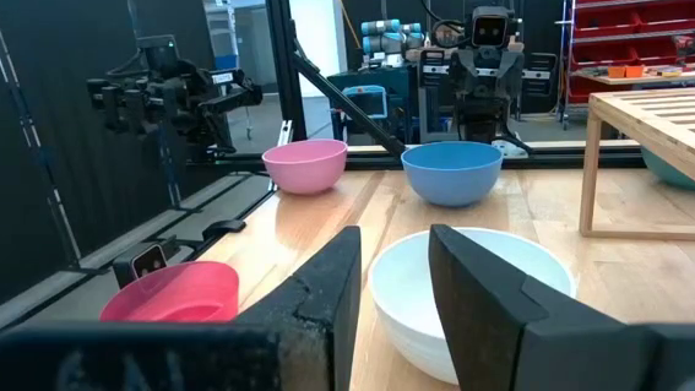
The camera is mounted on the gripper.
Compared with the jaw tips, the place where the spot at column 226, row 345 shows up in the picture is lower.
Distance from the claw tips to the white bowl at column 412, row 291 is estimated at 25.4 centimetres.
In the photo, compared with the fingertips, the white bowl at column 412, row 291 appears lower.
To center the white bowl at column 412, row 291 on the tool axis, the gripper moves 4.0 centimetres right and 16.2 centimetres down.
